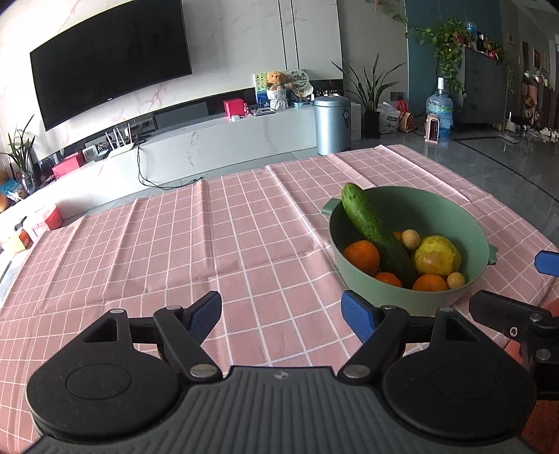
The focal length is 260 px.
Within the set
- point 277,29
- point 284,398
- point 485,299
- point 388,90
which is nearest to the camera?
point 284,398

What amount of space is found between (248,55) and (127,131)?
102.8 cm

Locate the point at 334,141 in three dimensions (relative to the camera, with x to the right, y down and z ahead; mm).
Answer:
(355, -605, 1612)

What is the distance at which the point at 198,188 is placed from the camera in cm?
57.4

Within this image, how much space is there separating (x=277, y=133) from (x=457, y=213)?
159.3 cm

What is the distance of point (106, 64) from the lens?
115.2cm

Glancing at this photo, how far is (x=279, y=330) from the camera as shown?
273 mm

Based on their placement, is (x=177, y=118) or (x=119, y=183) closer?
(x=119, y=183)

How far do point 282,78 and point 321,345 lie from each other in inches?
73.78

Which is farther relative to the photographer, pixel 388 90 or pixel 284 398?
pixel 388 90

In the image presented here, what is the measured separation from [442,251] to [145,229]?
0.502m

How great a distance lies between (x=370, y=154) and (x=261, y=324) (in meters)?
0.546

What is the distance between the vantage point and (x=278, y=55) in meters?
1.600

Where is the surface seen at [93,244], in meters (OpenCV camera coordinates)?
(-0.396, 0.025, 0.448)

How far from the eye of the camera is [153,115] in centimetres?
159.6

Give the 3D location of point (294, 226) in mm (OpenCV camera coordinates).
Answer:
(22, -11, 421)

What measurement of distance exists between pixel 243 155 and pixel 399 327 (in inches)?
69.56

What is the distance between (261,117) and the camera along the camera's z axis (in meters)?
1.619

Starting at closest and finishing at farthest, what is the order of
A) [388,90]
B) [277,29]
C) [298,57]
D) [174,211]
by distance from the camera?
1. [174,211]
2. [277,29]
3. [298,57]
4. [388,90]

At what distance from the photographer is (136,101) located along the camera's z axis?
58.09 inches

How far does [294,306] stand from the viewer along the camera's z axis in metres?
0.298

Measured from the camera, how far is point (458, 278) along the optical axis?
0.211m

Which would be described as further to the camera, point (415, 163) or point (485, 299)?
point (415, 163)
